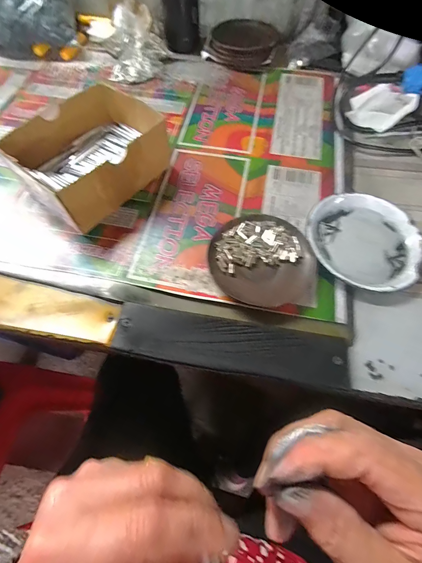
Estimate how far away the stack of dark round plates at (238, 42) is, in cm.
50.9
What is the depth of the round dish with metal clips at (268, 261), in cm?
32.2
